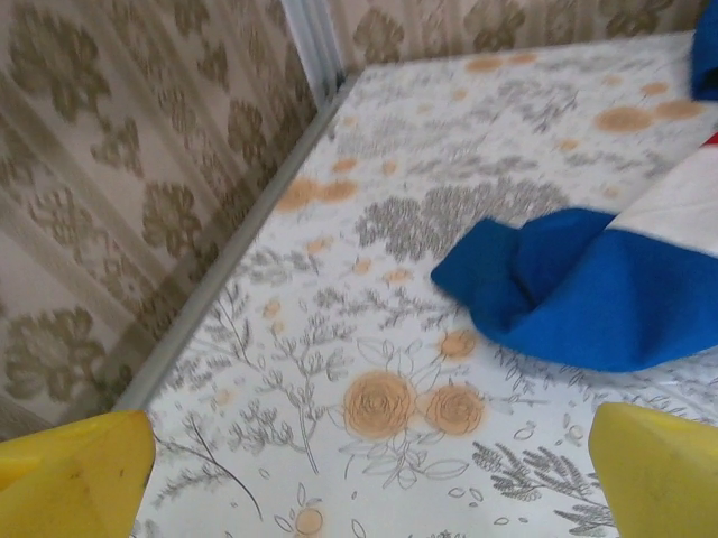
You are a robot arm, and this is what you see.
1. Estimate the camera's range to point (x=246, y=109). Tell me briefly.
The camera sees point (x=246, y=109) at a depth of 46.7 cm.
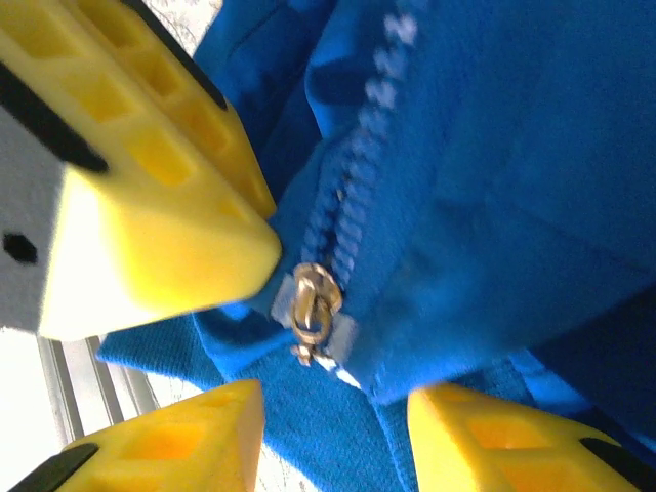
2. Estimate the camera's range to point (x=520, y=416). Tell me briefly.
The camera sees point (x=520, y=416) at a depth of 7.0 cm.
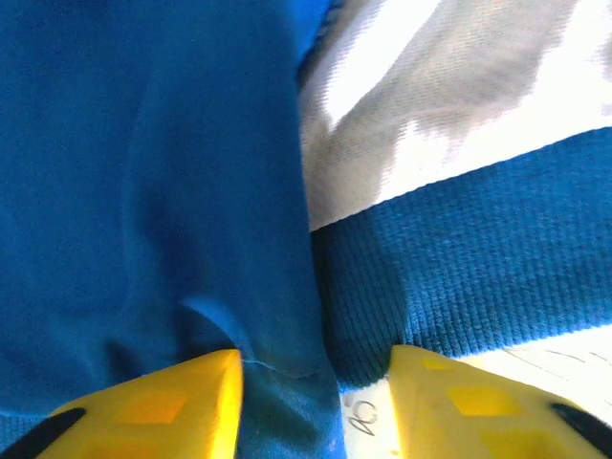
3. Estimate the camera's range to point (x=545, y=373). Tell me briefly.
The camera sees point (x=545, y=373) at a depth of 8.7 cm.
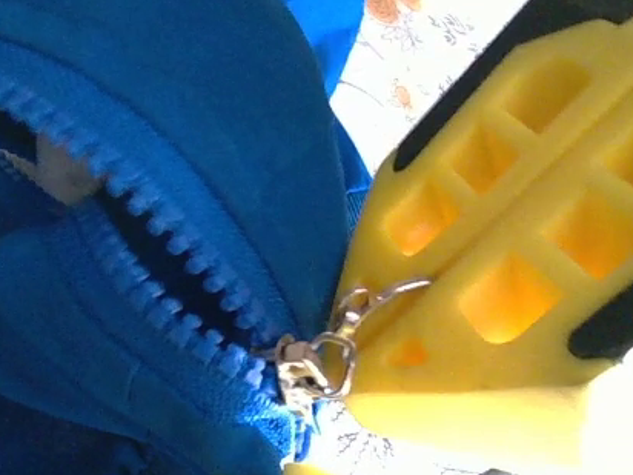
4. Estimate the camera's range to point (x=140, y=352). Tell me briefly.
The camera sees point (x=140, y=352) at a depth of 9.0 cm.
